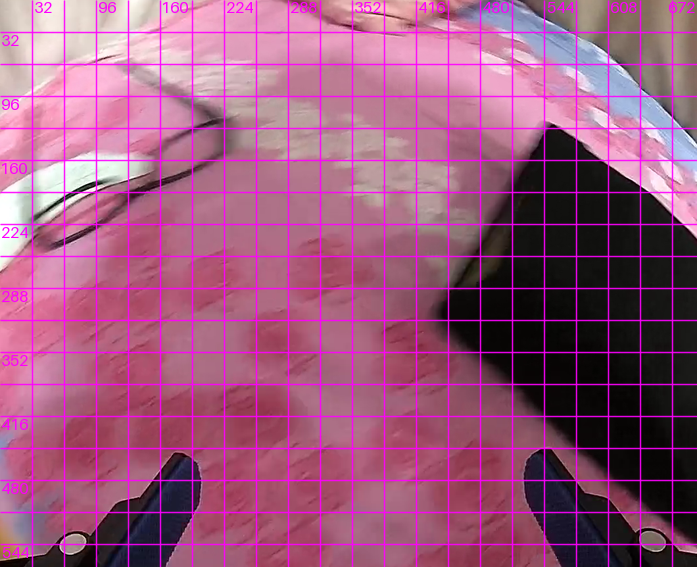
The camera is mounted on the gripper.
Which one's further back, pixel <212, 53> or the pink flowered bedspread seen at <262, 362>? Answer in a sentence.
It would be pixel <212, 53>.
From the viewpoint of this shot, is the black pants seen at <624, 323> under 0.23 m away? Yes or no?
Yes.
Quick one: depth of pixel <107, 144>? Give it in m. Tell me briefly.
Close to 0.219 m.
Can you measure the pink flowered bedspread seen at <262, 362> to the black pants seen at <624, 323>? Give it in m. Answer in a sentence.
The distance is about 0.180 m.
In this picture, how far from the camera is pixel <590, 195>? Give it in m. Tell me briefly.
Maybe 0.205 m.
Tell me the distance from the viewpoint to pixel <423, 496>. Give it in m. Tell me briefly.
Looks like 0.142 m.
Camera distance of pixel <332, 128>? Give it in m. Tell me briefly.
Roughly 0.240 m from the viewpoint.
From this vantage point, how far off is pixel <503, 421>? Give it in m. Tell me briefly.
Estimated at 0.162 m.
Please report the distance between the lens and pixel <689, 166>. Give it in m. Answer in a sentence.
The camera is 0.332 m from pixel <689, 166>.
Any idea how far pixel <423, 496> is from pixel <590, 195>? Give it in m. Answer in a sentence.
My estimate is 0.187 m.
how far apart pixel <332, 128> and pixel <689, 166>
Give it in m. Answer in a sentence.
That's roughly 0.407 m.
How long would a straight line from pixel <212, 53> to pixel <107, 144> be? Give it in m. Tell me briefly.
roughly 0.122 m
